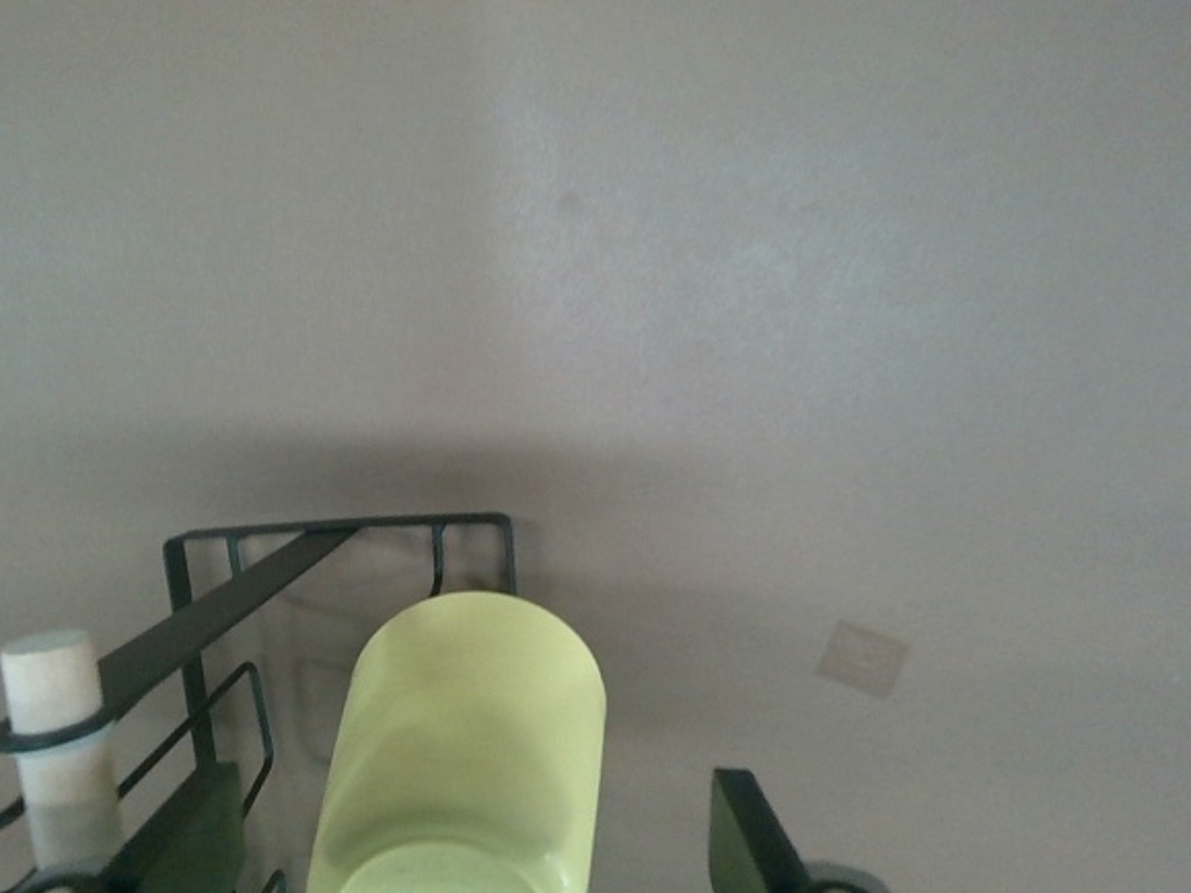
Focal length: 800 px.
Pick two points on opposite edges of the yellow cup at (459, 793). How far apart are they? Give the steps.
Real span ≈ 6.3 cm
Opposite edges: (327, 778), (595, 810)
Span in pixels = √((595 − 327)² + (810 − 778)²) = 270 px
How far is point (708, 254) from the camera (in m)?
0.281
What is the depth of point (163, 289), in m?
0.293
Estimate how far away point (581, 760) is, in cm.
19.5
